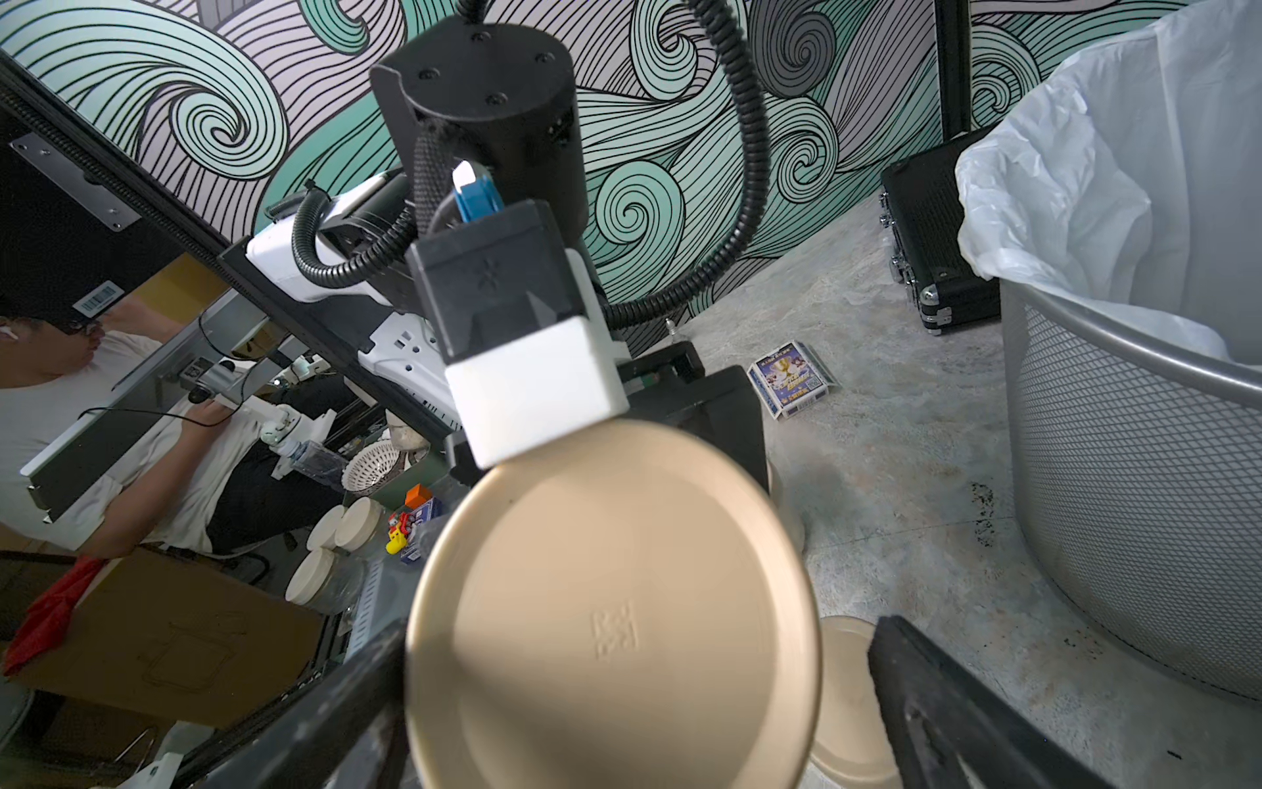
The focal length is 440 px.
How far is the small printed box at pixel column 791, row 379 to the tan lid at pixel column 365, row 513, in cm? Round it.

70 centimeters.

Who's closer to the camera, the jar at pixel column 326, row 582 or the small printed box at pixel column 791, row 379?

The small printed box.

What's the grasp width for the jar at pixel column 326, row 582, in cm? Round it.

10 centimeters.

